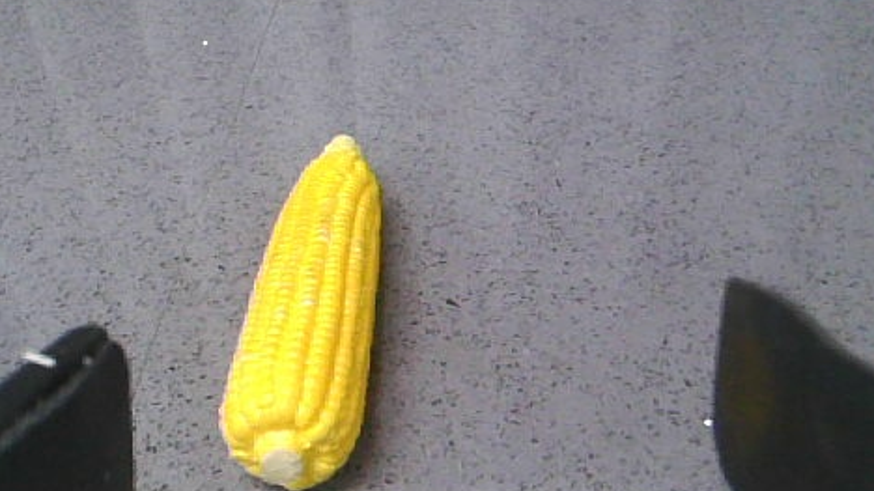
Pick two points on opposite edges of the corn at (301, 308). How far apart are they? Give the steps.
Physical size ≈ 4.6 cm
Edges: (252, 297), (372, 325)
Apparent size = √((372 − 252)² + (325 − 297)²) = 123 px
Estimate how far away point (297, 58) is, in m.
0.569
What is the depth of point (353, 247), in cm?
36.7
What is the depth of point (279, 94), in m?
0.536
